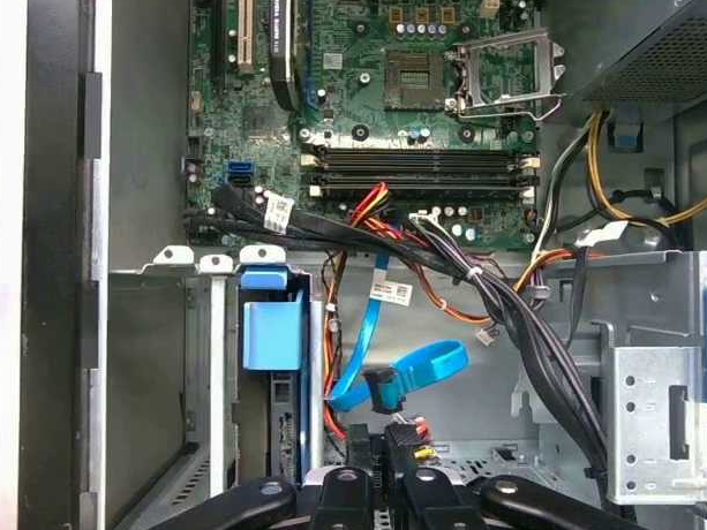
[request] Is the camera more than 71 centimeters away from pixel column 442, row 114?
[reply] No.
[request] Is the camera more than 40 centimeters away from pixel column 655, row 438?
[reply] No.
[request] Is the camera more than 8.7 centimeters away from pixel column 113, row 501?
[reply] Yes.
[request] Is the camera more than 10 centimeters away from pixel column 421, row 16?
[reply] Yes.
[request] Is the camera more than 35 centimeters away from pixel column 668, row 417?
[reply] No.
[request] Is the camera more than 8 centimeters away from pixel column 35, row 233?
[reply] Yes.
